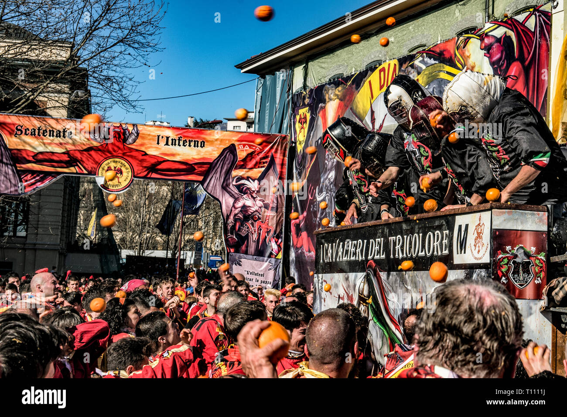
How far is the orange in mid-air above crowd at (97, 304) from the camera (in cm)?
692.2
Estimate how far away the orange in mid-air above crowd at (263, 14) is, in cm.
979.7
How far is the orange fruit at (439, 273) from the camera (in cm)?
469.5
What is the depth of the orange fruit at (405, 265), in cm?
519.9
